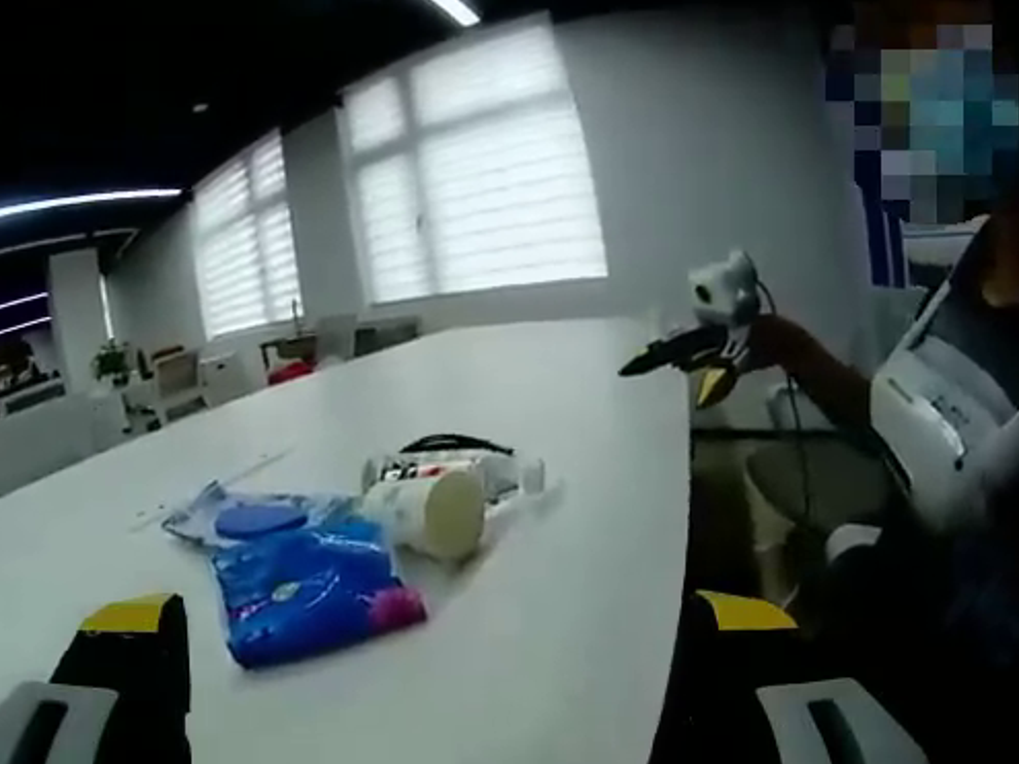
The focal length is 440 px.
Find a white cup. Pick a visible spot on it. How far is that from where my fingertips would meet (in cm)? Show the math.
Where the fingertips would meet: pixel (438, 566), depth ≈ 12.4 cm
White cup: pixel (429, 515), depth ≈ 30.8 cm
Forward = object depth - fingertip depth = 30.8 - 12.4 = 18.4 cm
Right of the fingertips ≈ -1.0 cm
Down from the fingertips ≈ 3.5 cm
Straight-line distance = √(forward² + right² + down²) = √(18.4² + (-1.0)² + 3.5²) = 18.8 cm
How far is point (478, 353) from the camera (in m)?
1.279
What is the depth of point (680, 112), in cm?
167.9
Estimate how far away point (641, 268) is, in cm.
208.1
